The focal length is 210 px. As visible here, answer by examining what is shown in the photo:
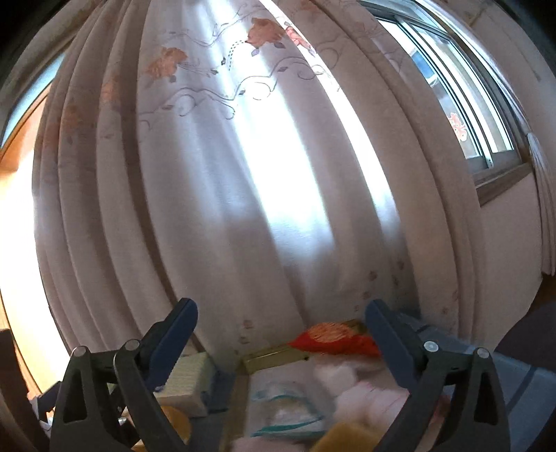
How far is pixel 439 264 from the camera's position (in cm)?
25.3

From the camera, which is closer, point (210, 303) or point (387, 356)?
point (387, 356)

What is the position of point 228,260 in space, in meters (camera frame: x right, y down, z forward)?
(-0.080, 0.034, 0.325)

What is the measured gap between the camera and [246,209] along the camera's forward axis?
32.4 cm

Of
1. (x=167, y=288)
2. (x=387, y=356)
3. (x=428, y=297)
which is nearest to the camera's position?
(x=387, y=356)

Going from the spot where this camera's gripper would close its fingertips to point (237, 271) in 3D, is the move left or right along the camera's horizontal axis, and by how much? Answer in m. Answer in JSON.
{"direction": "left", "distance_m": 0.068}

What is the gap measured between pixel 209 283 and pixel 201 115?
28.0cm

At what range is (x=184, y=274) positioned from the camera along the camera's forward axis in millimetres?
321

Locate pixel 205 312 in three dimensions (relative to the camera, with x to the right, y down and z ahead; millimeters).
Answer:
(-126, 124, 331)

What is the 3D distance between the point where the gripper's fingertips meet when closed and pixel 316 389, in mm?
195

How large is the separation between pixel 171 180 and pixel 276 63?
0.958 ft

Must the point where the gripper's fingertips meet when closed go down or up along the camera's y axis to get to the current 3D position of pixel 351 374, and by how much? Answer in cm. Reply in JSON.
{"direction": "down", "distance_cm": 10.5}

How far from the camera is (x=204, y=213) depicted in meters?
0.31

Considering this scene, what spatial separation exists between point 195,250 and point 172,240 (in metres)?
0.04

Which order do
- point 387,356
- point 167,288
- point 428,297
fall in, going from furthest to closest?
point 167,288 > point 428,297 > point 387,356

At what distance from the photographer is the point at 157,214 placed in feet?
1.02

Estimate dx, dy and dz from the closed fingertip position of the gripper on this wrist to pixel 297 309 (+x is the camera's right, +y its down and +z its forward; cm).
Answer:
(2.9, 8.4, 21.9)

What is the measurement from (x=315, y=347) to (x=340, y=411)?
9.6 centimetres

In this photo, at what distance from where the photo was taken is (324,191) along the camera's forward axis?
341mm

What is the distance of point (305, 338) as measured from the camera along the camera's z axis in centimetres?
25.5

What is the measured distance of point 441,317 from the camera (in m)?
0.26

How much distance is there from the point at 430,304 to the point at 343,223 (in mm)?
205

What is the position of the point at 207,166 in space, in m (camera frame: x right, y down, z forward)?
(-0.112, -0.111, 0.306)

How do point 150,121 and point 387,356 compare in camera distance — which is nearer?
point 387,356

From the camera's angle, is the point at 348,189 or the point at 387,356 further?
the point at 348,189

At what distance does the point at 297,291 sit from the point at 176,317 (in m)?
0.28

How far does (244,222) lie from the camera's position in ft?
1.06
